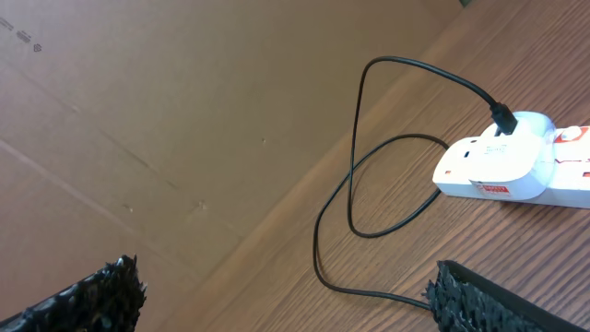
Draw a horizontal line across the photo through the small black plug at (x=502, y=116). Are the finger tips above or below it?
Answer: Below.
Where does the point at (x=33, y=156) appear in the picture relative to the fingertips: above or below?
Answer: Above.
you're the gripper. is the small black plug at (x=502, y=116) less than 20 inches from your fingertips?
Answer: Yes.
